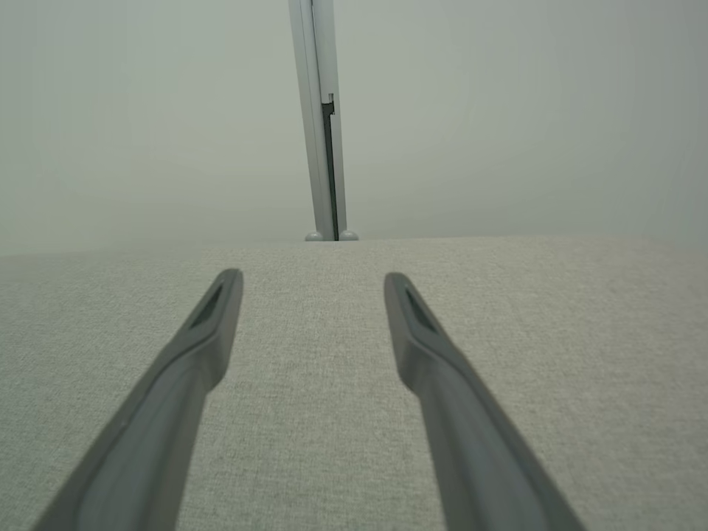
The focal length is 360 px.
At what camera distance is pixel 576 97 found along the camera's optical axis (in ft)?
1.93

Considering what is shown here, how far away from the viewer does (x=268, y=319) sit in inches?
11.48

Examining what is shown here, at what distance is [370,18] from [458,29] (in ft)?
0.44

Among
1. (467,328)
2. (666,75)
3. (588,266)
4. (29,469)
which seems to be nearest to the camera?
(29,469)

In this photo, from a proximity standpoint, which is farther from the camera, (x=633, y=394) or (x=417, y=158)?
(x=417, y=158)

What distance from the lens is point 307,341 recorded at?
268 millimetres

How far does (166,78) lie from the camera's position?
60.1 cm

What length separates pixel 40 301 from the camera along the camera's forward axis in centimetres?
33.4

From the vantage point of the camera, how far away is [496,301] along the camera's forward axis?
30.8 cm

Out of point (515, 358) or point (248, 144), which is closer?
point (515, 358)

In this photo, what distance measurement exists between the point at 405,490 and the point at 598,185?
0.67 metres

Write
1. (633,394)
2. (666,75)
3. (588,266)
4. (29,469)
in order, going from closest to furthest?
(29,469) → (633,394) → (588,266) → (666,75)

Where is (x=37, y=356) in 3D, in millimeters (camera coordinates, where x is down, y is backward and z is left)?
(74, -261, 255)

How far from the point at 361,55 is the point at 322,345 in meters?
0.50

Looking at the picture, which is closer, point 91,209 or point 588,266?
point 588,266

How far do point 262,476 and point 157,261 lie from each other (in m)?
0.32

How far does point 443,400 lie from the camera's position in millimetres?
70

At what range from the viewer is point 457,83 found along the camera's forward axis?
588 mm

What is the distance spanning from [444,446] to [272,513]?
0.14 m

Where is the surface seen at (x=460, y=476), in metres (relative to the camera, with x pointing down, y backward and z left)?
(0.035, -0.061, -0.017)

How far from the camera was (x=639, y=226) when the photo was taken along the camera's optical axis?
68.6 centimetres

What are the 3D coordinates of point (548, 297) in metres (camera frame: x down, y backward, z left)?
(0.026, -0.311, -0.159)

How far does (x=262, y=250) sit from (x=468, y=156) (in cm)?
41.7
